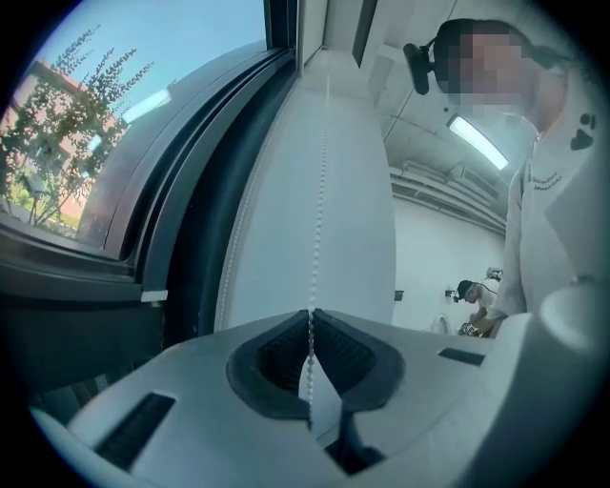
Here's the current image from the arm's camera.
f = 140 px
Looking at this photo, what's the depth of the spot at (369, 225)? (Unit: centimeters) 19cm.
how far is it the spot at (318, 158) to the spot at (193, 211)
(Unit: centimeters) 19cm.
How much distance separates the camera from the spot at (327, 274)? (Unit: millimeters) 169mm.
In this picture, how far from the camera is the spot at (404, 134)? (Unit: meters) 1.29m.
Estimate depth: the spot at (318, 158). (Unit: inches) 8in.
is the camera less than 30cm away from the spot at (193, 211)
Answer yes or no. Yes.
